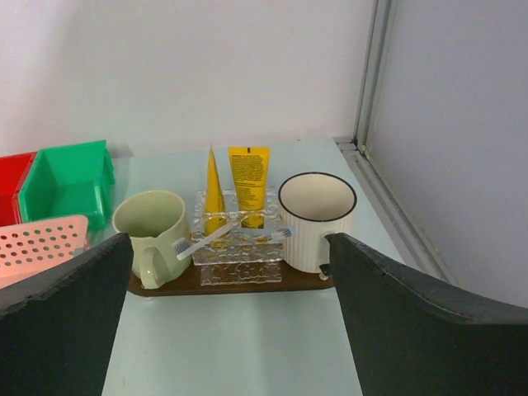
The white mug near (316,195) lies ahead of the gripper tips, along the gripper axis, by 207mm.
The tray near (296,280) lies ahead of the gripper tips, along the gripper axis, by 120mm.
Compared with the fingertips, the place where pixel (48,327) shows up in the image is lower.
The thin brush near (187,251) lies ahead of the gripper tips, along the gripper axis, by 85mm.
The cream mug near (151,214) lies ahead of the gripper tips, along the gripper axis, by 196mm.
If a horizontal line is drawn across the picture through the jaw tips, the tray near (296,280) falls below it.
